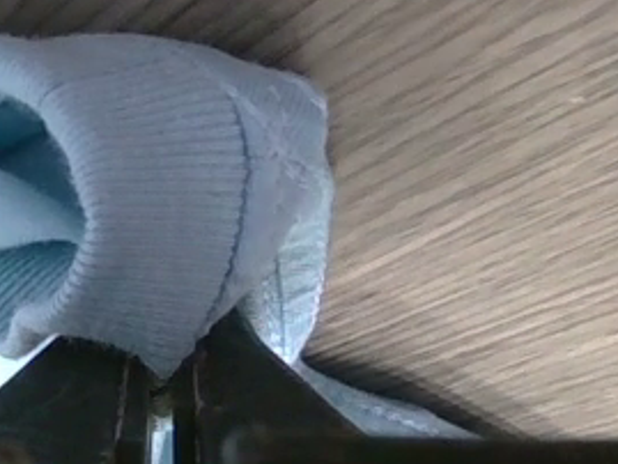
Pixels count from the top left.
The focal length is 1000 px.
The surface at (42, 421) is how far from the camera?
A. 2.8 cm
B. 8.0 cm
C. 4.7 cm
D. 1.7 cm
B
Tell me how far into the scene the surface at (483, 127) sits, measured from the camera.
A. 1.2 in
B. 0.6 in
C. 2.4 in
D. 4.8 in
D
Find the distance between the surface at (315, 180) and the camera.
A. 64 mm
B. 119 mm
B
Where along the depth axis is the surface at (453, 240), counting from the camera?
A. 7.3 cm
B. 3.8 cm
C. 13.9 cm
C
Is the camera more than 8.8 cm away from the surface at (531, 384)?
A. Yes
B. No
A
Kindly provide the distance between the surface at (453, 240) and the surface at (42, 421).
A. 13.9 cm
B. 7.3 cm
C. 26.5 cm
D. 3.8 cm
B
